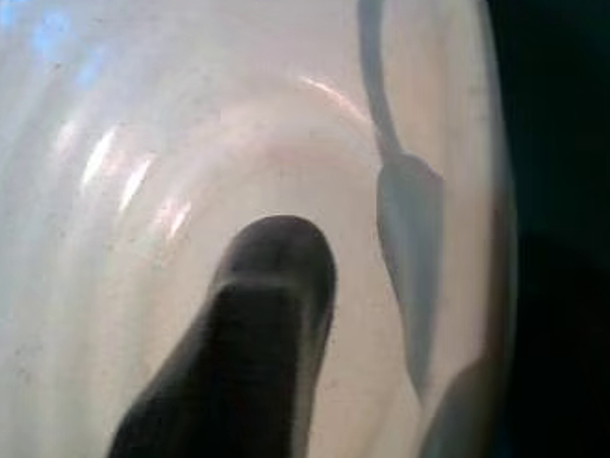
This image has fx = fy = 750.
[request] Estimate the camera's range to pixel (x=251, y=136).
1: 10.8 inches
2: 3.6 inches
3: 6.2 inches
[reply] 3
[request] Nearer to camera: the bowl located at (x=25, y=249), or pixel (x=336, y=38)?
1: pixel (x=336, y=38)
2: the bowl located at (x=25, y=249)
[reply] 1
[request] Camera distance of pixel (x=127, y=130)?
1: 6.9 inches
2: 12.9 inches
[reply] 1
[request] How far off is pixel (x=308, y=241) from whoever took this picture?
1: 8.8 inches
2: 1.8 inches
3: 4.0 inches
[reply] 3
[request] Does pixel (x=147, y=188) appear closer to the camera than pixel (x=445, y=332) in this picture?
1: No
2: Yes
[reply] 1
